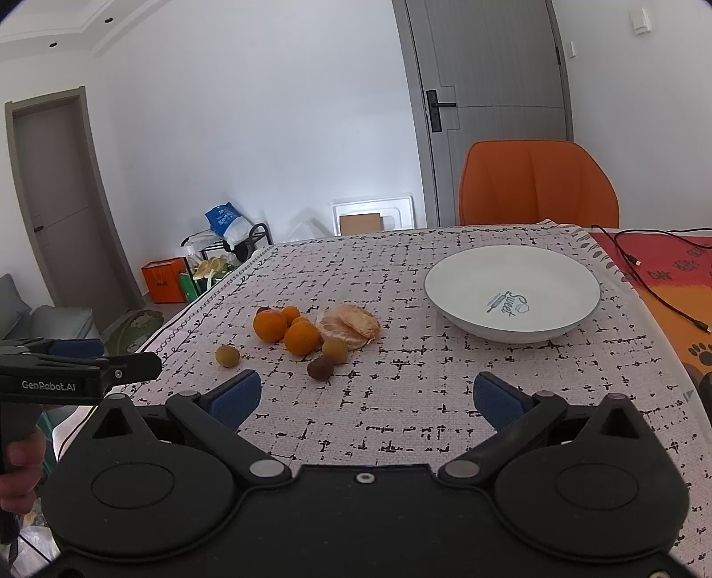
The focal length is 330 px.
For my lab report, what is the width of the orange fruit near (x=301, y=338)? 3.4 centimeters
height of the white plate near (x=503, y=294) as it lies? 3.7 centimeters
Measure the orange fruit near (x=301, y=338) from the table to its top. 3.0 centimeters
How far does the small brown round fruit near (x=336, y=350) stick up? 1.9 centimeters
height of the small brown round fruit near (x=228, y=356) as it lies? 1.9 centimeters
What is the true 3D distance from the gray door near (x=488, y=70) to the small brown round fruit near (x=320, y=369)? 175.4 centimeters
